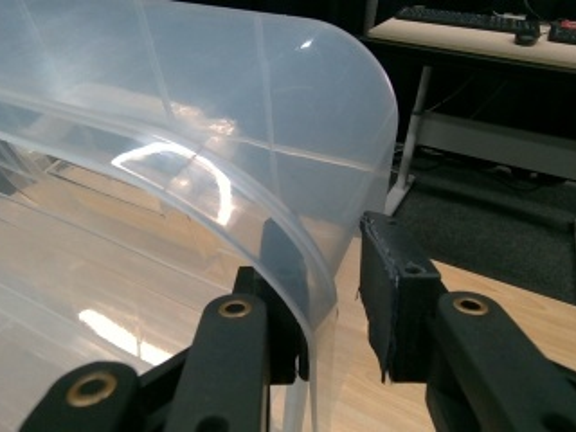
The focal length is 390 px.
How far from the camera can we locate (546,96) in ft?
5.303

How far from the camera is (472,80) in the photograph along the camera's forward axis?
65.00 inches

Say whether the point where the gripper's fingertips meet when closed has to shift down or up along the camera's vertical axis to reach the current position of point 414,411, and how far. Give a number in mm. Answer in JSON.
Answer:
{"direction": "down", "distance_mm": 158}

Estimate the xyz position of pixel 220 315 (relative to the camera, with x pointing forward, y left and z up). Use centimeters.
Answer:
(6.8, 1.2, -1.7)

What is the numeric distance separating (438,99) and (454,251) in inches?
27.60

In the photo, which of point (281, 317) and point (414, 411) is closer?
point (281, 317)

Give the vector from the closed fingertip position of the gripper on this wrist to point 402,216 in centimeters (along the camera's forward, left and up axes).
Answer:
(154.3, -47.6, 0.3)

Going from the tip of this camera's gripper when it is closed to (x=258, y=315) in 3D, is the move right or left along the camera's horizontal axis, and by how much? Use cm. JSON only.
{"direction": "left", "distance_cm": 1.7}

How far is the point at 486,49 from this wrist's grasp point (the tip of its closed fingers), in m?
1.090

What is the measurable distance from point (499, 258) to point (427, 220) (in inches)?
12.30

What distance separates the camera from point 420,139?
1.656m

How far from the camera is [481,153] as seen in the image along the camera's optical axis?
157.6 centimetres

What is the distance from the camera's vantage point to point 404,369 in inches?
2.98

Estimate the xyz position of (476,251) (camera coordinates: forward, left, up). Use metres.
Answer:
(1.490, -0.728, -0.136)

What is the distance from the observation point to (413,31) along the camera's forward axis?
3.624 ft

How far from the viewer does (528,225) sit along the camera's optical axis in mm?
1619

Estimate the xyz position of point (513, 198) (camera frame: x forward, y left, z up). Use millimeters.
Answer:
(1781, -1049, 79)

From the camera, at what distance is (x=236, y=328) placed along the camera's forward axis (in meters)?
0.065

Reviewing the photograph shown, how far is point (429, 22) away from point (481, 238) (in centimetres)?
84.8

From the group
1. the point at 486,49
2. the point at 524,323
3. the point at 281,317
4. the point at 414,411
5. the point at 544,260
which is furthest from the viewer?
the point at 544,260

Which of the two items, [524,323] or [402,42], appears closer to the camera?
[524,323]

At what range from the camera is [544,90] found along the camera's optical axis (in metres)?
1.611

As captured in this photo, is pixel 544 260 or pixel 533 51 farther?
pixel 544 260

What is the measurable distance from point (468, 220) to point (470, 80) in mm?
604

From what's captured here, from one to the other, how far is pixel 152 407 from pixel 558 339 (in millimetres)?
448

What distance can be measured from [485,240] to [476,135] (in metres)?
0.421

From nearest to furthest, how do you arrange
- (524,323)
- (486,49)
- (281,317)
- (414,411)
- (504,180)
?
1. (281,317)
2. (414,411)
3. (524,323)
4. (486,49)
5. (504,180)
